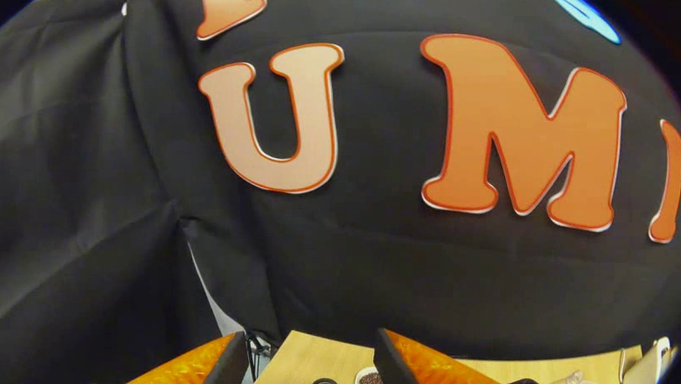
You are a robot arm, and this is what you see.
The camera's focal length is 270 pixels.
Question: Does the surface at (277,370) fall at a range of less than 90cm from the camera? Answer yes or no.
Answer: yes

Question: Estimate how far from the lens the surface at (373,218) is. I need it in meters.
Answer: about 0.483m

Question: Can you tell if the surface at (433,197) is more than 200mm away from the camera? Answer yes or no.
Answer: yes

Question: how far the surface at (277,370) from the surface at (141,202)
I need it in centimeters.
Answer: about 60.1cm

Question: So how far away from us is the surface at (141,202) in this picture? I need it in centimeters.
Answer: about 57.5cm

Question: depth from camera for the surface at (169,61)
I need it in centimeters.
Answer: about 53.5cm

